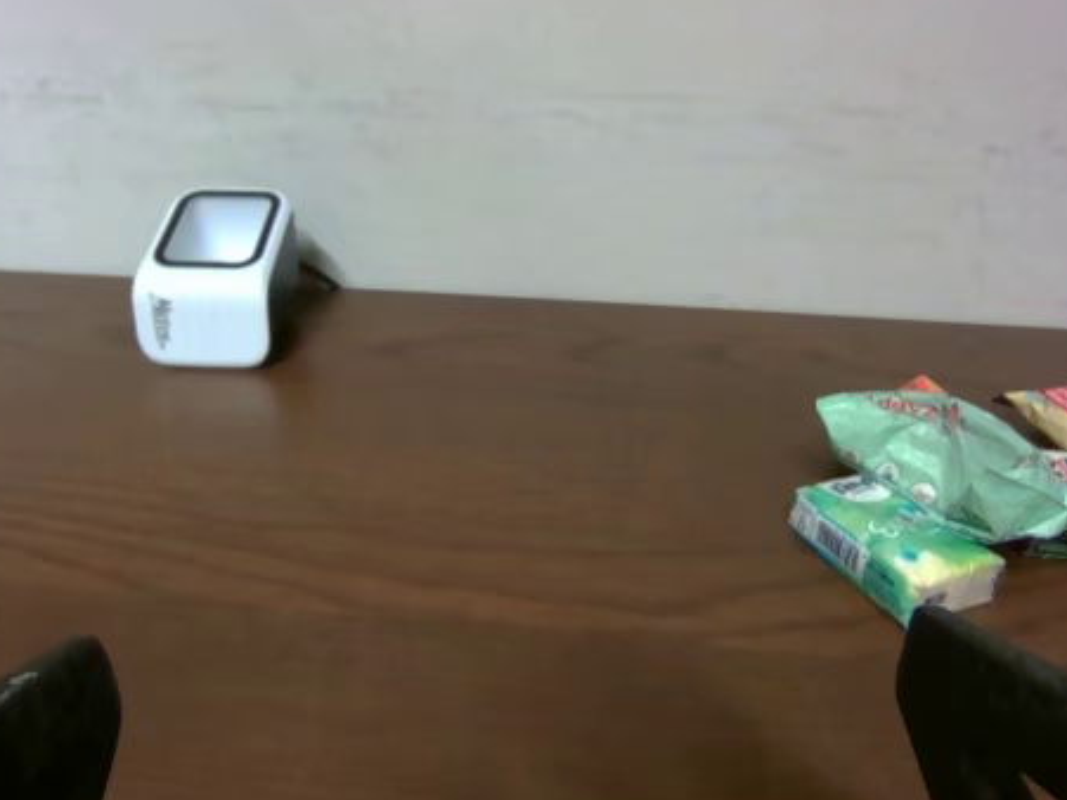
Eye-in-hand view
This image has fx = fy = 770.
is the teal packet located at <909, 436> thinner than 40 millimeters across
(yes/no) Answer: no
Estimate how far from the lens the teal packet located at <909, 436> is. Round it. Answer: 35 centimeters
